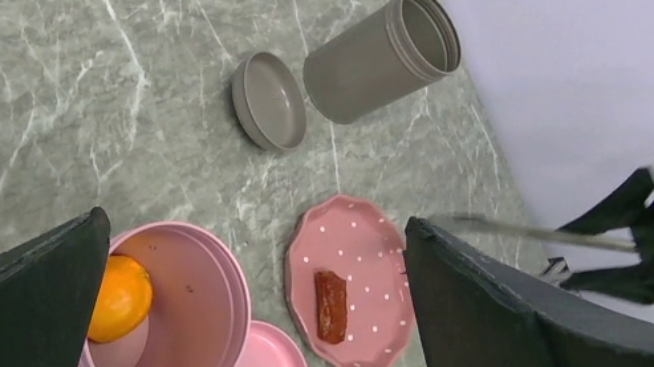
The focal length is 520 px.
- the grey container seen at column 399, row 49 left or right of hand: right
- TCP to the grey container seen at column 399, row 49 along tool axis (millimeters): 356
